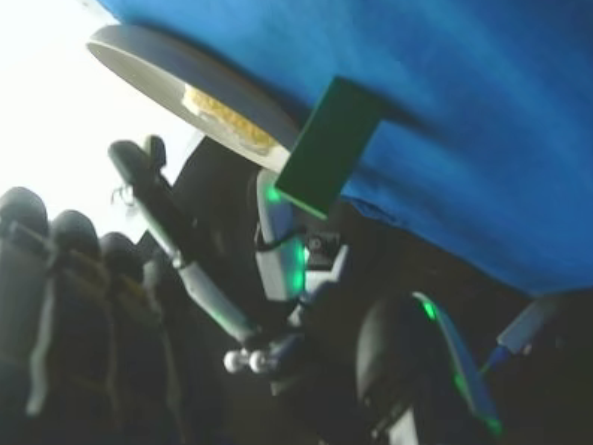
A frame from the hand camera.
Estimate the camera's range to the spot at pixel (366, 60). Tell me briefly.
The camera is 6.6 inches from the spot at pixel (366, 60).
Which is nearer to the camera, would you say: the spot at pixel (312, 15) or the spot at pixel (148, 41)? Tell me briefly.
The spot at pixel (312, 15) is closest.
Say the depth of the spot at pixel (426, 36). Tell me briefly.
It's about 5.3 inches away.
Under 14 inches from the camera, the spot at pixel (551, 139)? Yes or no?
Yes.
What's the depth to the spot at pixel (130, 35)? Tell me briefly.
Around 9.9 inches.
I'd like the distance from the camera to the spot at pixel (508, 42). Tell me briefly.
Its depth is about 4.7 inches.
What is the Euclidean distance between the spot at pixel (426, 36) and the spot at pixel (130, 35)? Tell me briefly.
Approximately 6.7 inches.
